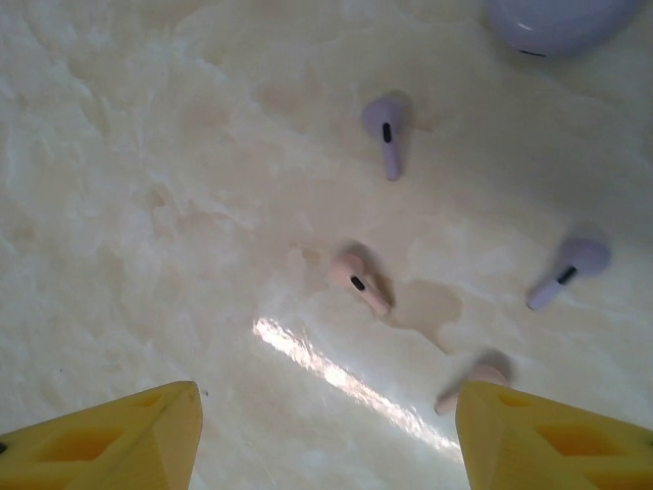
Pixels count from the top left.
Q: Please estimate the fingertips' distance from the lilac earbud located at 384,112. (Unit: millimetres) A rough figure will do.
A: 115 mm.
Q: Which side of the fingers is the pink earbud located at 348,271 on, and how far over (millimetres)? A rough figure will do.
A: Right 9 mm.
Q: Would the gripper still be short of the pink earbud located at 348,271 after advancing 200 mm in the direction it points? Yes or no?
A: No.
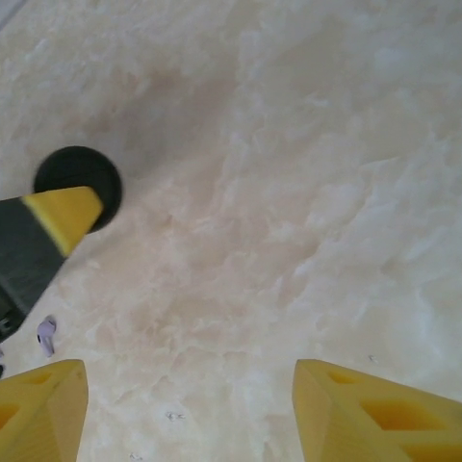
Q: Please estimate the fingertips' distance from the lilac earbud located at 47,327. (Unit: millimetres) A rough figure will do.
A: 304 mm.
